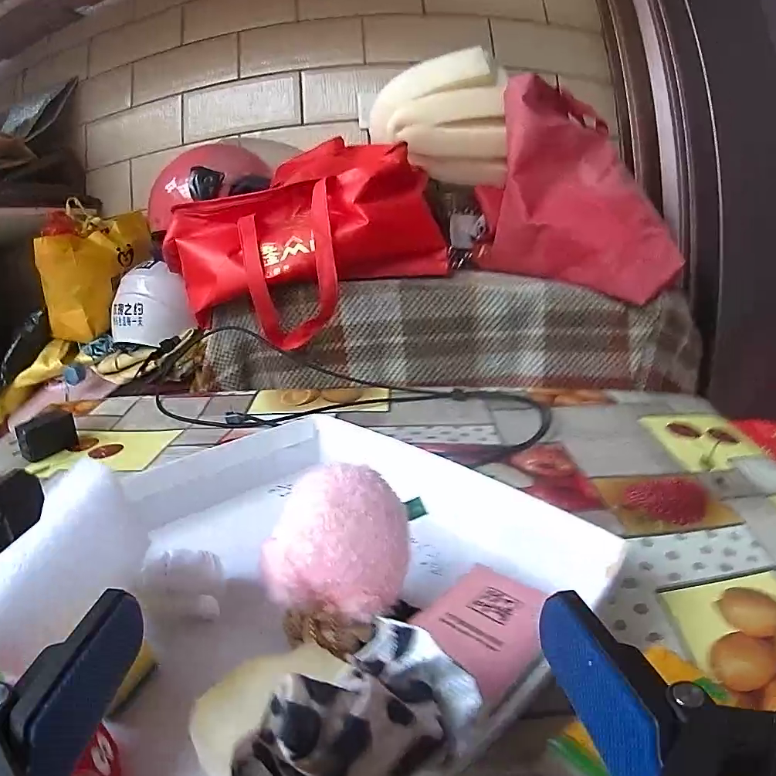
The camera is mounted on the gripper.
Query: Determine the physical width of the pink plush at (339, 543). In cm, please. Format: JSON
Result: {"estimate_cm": 5.6}
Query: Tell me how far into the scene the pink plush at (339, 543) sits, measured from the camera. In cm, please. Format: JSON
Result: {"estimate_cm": 18.0}
